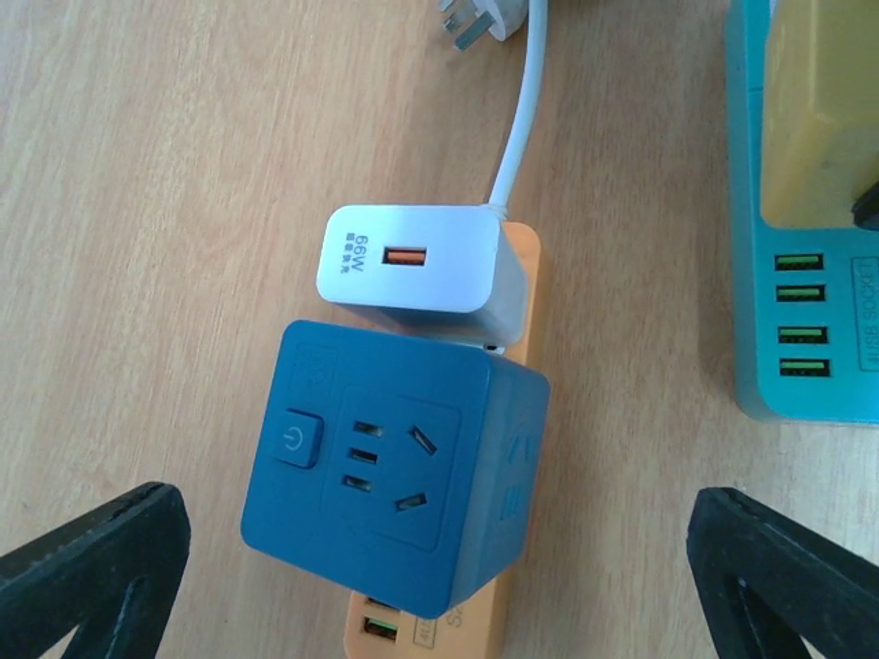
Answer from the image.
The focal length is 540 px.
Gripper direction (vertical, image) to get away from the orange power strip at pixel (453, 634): up.
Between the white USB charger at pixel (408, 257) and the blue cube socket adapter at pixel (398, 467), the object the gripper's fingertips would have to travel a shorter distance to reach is the blue cube socket adapter.
